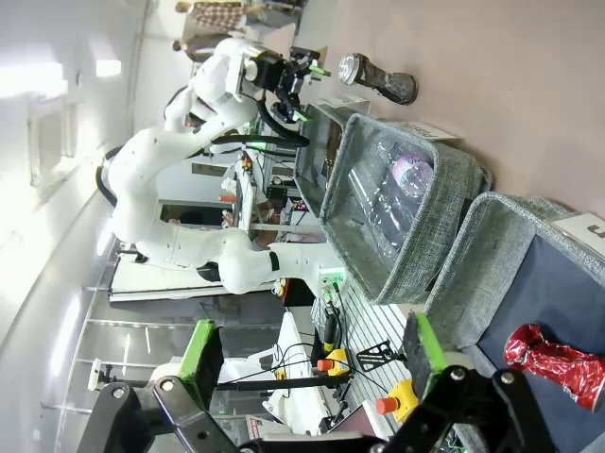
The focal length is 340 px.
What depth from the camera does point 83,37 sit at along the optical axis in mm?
2900

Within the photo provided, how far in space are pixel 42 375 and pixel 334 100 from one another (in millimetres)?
3255

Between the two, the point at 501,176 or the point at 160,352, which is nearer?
the point at 501,176

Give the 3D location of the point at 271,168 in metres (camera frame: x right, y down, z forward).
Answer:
(-0.225, -0.465, 2.417)

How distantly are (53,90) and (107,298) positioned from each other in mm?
2436

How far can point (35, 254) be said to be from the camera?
2397 millimetres

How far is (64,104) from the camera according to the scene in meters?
2.801

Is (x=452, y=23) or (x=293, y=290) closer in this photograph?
(x=452, y=23)

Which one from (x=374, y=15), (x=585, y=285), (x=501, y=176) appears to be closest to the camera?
(x=585, y=285)

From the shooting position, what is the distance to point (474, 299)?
0.383 meters

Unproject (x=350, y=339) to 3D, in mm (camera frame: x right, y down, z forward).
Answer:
(146, 329, 1020)

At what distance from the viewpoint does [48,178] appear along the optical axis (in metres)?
2.646

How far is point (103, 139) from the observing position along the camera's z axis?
4.054 metres

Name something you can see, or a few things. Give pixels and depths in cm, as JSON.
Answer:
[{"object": "red can", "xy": [558, 358], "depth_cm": 23.1}]

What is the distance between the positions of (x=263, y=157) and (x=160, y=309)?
97.32 inches

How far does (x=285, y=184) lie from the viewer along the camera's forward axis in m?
2.609

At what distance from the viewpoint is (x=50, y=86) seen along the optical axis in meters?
2.421

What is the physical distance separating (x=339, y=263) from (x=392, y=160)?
0.613 m
